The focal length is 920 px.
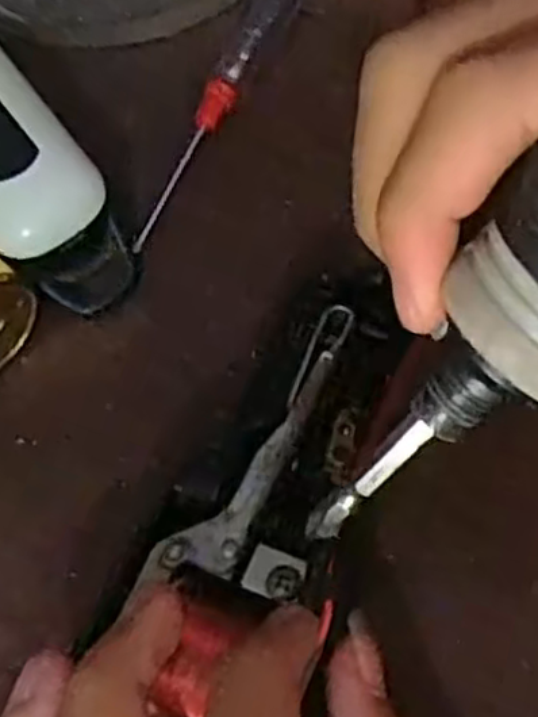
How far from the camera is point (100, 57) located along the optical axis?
1.026 feet

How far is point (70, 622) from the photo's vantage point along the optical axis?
235mm

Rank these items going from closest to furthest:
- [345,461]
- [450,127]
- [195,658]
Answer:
[450,127] → [195,658] → [345,461]

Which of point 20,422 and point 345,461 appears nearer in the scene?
point 345,461

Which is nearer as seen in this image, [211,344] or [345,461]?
[345,461]

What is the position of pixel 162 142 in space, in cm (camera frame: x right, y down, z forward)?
(-3.3, -6.8, 28.8)

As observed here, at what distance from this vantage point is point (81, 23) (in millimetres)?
319

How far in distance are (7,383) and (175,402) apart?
51 mm

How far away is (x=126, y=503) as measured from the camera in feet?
0.799

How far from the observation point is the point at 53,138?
262 mm

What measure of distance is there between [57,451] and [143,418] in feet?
0.083

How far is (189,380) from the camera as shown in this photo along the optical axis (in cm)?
25.4

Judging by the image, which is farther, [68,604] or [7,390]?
[7,390]

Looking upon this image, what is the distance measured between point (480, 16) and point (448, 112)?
0.024 m

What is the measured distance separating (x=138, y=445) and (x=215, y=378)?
0.089 ft

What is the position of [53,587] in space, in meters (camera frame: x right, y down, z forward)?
(-0.054, 0.058, 0.241)

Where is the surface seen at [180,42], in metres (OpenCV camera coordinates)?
(-0.030, -0.106, 0.308)

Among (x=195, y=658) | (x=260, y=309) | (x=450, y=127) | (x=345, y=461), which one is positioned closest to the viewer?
(x=450, y=127)

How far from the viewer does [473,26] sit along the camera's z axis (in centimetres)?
16.0

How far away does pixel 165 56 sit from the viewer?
0.308 meters

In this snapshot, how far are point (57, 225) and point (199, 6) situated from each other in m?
0.110

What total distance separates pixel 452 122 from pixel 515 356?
0.132ft

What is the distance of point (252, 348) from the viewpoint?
24.9 centimetres
